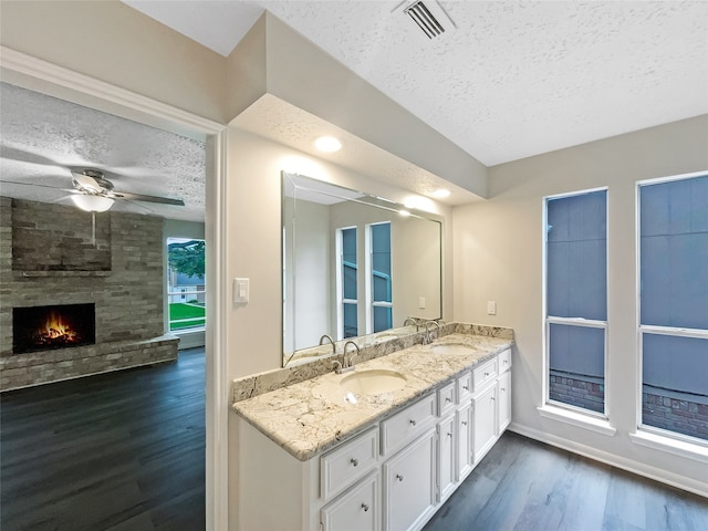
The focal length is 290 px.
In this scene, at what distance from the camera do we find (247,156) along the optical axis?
155cm

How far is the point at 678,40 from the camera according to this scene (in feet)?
4.50

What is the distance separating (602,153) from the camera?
2373 millimetres

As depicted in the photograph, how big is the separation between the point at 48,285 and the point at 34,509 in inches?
147

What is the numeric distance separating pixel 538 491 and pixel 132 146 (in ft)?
13.1

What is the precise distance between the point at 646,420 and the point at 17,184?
6.69m

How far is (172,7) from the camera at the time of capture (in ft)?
3.88

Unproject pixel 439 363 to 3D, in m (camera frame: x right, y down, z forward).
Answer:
(0.61, 0.69, 2.06)

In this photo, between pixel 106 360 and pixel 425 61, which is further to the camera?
pixel 106 360

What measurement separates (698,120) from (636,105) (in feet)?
1.79

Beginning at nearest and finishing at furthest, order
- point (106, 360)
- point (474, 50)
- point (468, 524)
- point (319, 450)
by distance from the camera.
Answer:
point (319, 450) < point (474, 50) < point (468, 524) < point (106, 360)

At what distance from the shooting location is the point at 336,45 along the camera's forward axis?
1375 millimetres

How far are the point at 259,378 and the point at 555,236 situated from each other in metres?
2.81

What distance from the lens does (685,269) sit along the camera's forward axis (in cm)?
216

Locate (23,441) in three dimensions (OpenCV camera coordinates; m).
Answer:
(-2.93, 1.57, 2.58)

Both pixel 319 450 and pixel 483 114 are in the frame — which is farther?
pixel 483 114

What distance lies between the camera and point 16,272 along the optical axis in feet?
13.3

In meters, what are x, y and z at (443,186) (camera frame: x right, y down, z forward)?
(0.77, -0.69, 2.53)

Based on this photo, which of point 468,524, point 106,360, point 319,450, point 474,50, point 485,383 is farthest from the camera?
point 106,360

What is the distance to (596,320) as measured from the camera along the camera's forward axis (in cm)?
248

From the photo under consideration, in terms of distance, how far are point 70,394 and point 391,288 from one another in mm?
4295

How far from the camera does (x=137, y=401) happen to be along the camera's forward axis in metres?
3.48
